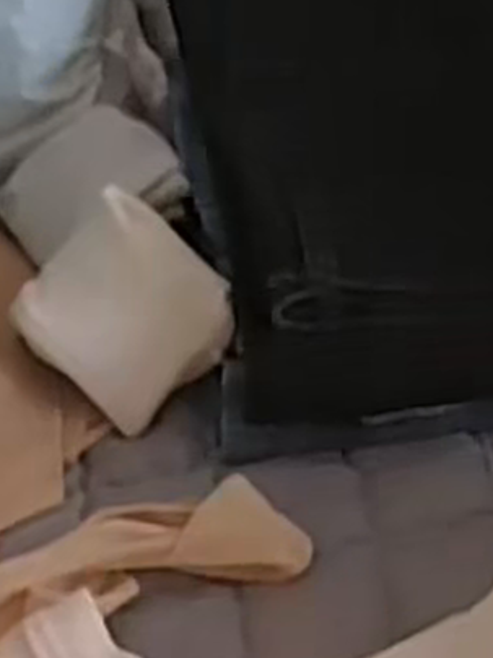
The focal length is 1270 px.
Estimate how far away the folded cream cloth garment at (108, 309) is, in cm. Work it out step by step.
Edges: (68, 238), (211, 369)
Actual size ≈ 7.5 cm
Size in the image = √((211 − 68)² + (369 − 238)²) = 194 px
Depth = focal length × actual size ÷ size in the image = 1270 × 7.5 ÷ 194 = 49.1 cm
